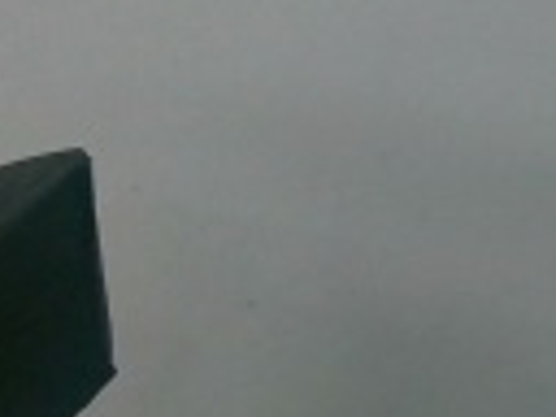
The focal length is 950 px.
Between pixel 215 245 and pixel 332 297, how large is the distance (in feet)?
0.063

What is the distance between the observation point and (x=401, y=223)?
0.135m

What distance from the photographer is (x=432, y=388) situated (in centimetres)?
12.3

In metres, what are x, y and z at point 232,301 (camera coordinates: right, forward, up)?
(-0.005, 0.135, -0.013)

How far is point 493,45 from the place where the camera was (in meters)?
0.148

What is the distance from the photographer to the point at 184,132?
0.150m

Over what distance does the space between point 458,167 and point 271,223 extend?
1.11 inches

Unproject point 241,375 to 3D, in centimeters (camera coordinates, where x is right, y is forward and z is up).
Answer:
(-0.4, 13.0, -2.2)

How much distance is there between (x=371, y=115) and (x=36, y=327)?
74 mm

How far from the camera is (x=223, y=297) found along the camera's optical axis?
13.6 centimetres

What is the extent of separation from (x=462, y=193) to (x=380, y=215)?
0.012 metres

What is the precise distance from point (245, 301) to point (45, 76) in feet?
0.177

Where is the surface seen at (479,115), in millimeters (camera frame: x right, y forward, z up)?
(31, 142, 14)

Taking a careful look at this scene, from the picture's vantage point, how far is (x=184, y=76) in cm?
15.6

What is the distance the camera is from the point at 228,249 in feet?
0.456

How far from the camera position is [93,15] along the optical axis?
0.165 m

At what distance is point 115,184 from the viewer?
148 millimetres
